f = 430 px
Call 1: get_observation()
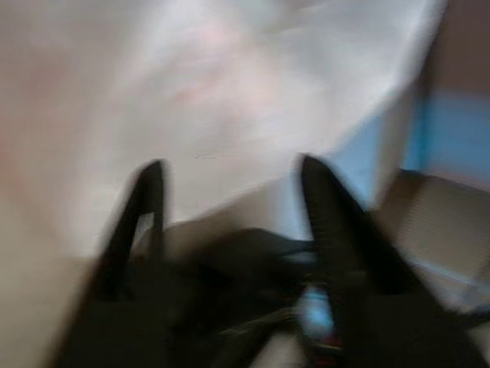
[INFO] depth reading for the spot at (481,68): 112 cm.
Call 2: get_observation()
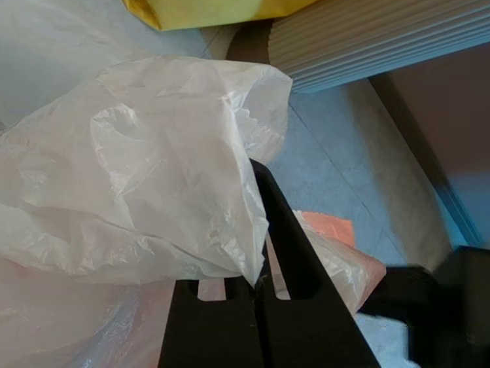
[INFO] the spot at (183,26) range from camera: 62 cm.
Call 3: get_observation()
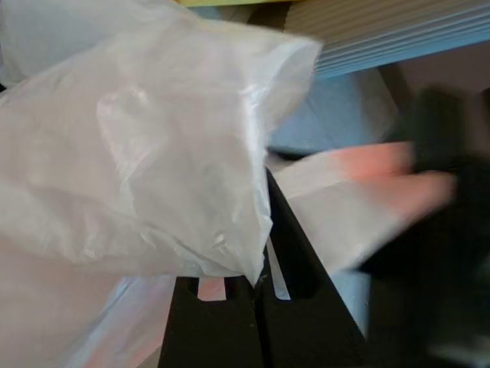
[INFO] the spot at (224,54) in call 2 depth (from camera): 72 cm.
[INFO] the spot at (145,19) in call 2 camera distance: 59 cm.
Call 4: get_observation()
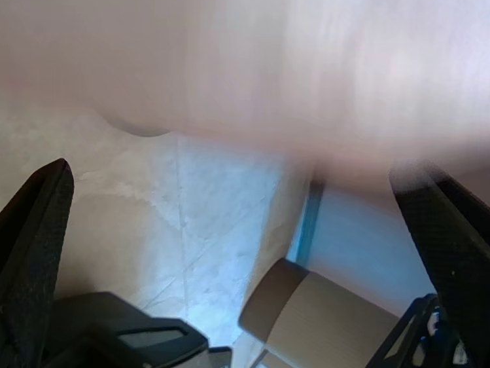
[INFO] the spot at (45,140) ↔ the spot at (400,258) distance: 98 cm.
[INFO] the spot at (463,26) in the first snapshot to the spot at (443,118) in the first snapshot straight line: 26 cm.
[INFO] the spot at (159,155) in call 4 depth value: 64 cm.
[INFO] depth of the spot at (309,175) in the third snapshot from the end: 85 cm.
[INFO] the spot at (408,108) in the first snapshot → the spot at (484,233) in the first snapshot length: 39 cm.
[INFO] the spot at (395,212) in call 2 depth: 105 cm.
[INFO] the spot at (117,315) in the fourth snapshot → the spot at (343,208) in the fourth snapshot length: 85 cm.
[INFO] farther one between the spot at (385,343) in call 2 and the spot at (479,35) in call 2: The spot at (385,343) in call 2.
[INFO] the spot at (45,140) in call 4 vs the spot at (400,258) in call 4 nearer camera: The spot at (45,140) in call 4.
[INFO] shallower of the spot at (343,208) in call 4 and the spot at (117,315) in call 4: The spot at (117,315) in call 4.
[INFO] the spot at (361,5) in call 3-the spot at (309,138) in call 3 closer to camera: The spot at (361,5) in call 3.
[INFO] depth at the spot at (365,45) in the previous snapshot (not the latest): 58 cm.
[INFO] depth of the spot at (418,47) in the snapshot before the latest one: 55 cm.
